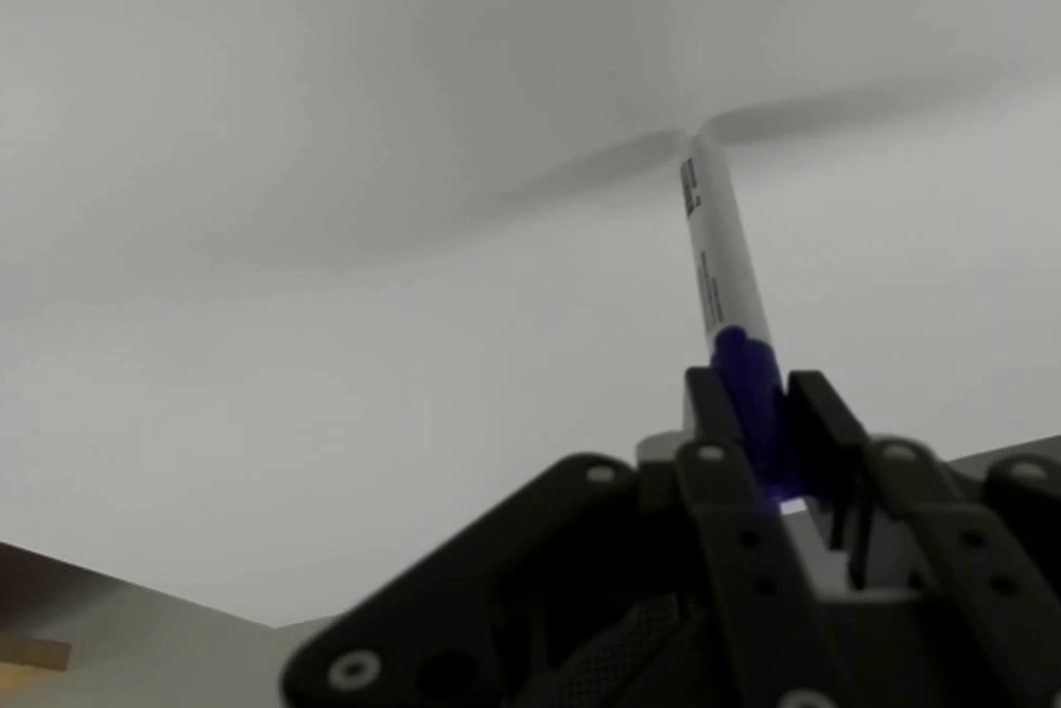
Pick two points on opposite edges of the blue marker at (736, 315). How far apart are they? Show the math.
Actual size ≈ 1.5 cm
Endpoints: (704, 324), (763, 309)
Apparent size = √((763 - 704)² + (324 - 309)²) = 61 px
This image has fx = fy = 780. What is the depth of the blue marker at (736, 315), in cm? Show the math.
Distance from the camera = focal length · actual size / apparent size = 780 · 1.5 / 61 = 19.2 cm
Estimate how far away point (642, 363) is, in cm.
37.5
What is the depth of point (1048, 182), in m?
0.295
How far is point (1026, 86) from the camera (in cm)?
25.5
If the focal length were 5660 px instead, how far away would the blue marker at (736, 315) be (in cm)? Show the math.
Distance from the camera = focal length · actual size / apparent size = 5660 · 1.5 / 61 = 139.2 cm
